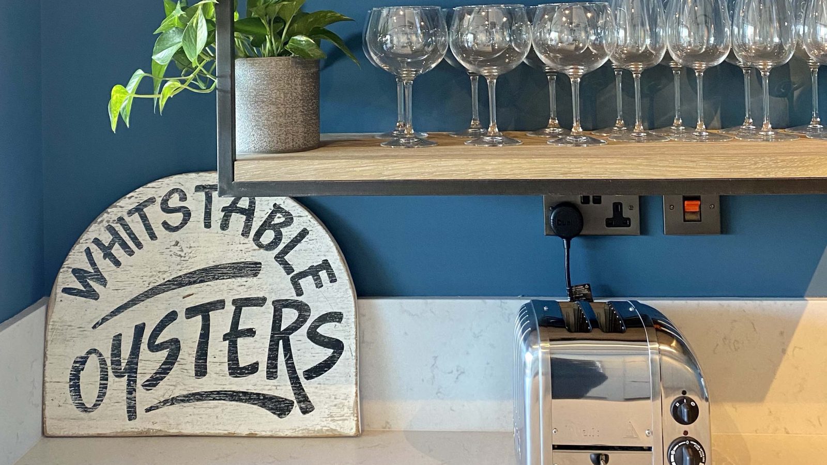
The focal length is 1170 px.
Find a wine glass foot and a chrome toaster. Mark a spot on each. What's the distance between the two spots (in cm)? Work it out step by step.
Wine glass foot: at (701, 137), depth: about 161.3 cm
Chrome toaster: at (606, 388), depth: about 155.7 cm
Offset in the image plane: about 36.8 cm
Depth offset = 161.3 - 155.7 = 5.6 cm
Distance = sqrt(offset in the image plane^2 + depth offset^2) = sqrt(36.8^2 + 5.6^2) = 37.2 cm
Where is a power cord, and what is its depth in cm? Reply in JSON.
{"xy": [566, 232], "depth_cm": 180.9}
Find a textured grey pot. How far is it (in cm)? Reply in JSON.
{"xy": [276, 104], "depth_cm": 156.2}
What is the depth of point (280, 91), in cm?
156.1
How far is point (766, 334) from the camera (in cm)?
181.8
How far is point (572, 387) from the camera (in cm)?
156.1
